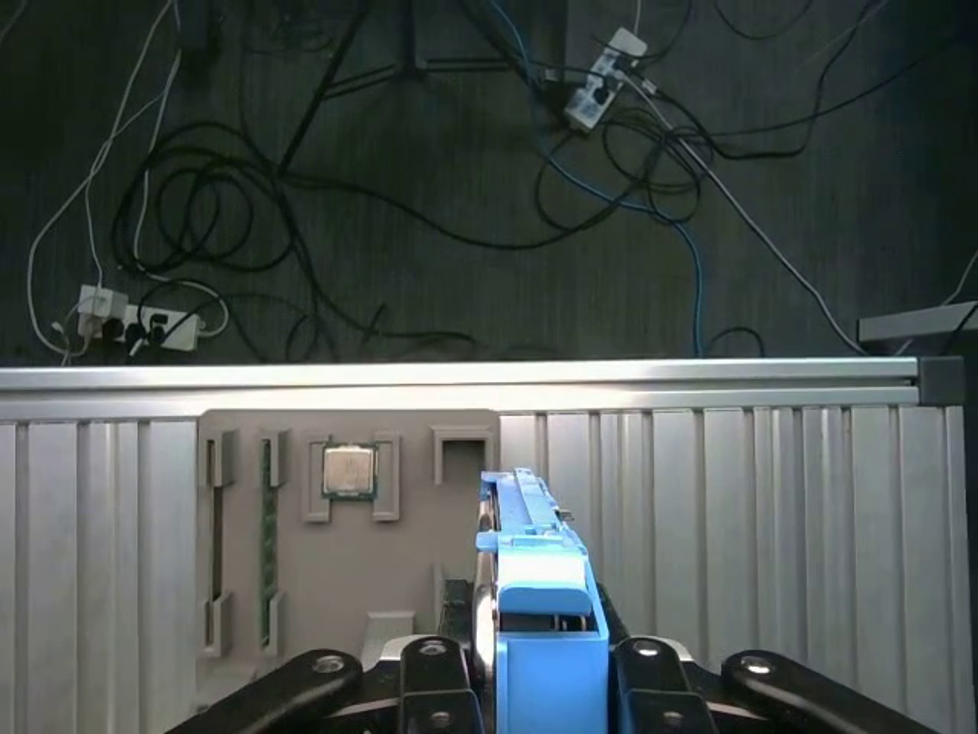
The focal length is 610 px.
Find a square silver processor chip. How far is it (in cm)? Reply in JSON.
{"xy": [347, 465], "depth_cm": 40.6}
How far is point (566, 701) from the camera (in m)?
0.112
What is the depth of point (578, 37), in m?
1.282
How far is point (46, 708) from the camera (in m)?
0.403
